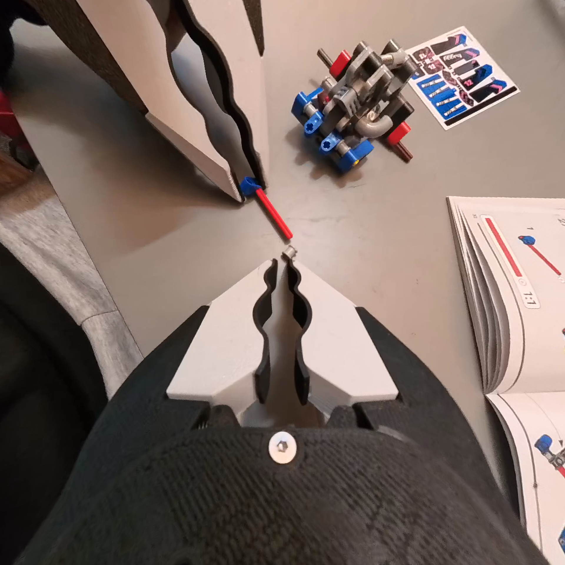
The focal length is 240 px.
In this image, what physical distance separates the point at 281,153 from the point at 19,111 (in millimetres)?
182

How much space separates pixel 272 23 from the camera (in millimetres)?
197

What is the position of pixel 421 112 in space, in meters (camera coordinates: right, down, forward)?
(0.111, -0.137, 0.190)

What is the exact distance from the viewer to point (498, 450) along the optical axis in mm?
143

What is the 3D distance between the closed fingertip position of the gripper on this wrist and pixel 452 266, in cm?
12.0

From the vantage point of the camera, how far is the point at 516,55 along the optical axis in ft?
0.69

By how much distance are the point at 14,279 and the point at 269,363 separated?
215 millimetres

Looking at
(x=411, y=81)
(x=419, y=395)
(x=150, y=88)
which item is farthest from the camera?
(x=411, y=81)

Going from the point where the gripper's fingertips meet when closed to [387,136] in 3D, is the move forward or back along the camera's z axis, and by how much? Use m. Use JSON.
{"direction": "forward", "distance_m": 0.023}

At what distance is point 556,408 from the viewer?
141 mm

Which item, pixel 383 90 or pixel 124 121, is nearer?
pixel 383 90

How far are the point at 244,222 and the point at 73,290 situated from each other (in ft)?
0.48

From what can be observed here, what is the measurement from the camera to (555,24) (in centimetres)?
22.1

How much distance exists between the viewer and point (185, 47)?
0.606 feet

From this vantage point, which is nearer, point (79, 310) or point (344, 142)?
point (344, 142)

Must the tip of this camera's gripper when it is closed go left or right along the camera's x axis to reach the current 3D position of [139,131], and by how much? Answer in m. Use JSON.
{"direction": "left", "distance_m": 0.101}

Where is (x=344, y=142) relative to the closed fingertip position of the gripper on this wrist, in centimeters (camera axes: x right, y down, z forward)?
(4.0, -7.6, 0.1)

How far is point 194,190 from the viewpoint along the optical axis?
0.16 m

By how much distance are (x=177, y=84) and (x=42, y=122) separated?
12.7cm

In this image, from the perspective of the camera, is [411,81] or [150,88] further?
[411,81]

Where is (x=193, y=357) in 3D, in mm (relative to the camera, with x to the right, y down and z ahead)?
(-27, 23, 73)

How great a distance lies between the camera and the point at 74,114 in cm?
16.6

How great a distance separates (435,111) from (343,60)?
8.6 cm

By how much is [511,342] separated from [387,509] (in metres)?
0.14

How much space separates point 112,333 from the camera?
18.3cm

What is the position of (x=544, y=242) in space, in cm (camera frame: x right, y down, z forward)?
(17.8, -2.7, 16.1)

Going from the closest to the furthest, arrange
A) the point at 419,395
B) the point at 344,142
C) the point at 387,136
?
the point at 419,395 → the point at 344,142 → the point at 387,136
